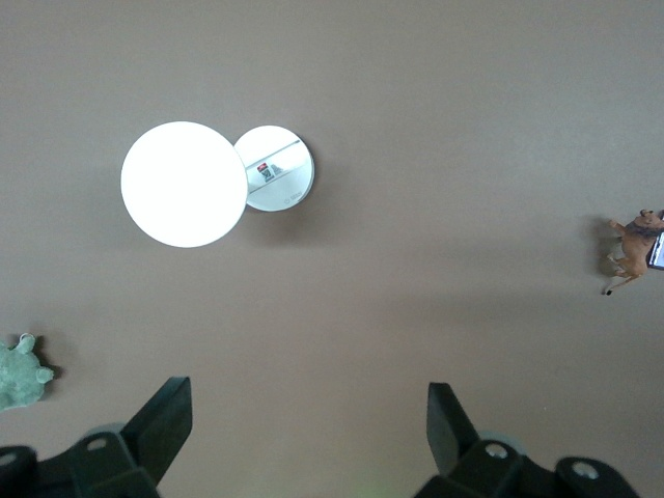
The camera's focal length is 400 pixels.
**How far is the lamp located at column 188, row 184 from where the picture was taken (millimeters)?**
376mm

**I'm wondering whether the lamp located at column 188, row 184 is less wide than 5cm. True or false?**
false

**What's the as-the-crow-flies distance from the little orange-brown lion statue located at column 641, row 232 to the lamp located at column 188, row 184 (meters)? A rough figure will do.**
0.57m

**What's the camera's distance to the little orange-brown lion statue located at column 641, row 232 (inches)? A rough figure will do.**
21in

